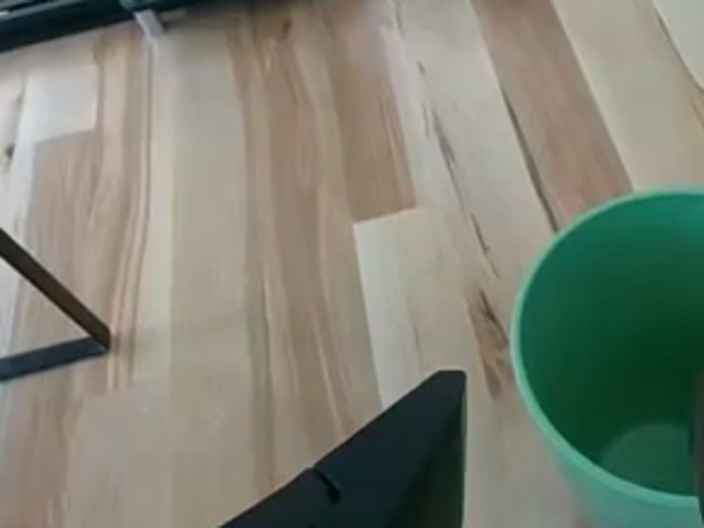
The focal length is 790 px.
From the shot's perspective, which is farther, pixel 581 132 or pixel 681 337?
pixel 581 132

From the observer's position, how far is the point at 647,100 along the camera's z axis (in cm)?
37.7

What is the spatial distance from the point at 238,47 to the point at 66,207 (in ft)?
0.435

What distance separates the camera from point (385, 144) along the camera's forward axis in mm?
409

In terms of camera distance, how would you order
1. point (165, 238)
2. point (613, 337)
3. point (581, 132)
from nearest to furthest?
point (613, 337) → point (581, 132) → point (165, 238)

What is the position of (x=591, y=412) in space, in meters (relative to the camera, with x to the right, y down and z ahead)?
(0.084, 0.052, 0.264)

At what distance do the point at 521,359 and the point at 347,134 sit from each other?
25.6cm

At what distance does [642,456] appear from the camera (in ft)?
0.910

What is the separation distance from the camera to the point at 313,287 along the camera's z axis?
370mm

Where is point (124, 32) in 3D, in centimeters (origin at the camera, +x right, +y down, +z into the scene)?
(-13.5, -14.2, 52.1)

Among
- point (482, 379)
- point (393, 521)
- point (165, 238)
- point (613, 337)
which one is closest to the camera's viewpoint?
point (393, 521)

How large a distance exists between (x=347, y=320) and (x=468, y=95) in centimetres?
14.2

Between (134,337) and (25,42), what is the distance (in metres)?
0.250

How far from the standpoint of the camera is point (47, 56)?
0.527 metres

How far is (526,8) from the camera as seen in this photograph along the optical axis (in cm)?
43.9

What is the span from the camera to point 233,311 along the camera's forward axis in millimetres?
376

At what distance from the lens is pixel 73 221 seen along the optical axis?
43.7cm

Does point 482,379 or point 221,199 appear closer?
point 482,379

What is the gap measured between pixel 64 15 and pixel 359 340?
1.024 feet

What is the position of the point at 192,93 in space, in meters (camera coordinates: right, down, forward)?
(-0.086, -0.096, 0.471)

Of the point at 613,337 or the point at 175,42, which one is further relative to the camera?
the point at 175,42

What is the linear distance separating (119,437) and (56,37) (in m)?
0.289

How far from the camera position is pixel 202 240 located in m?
0.405
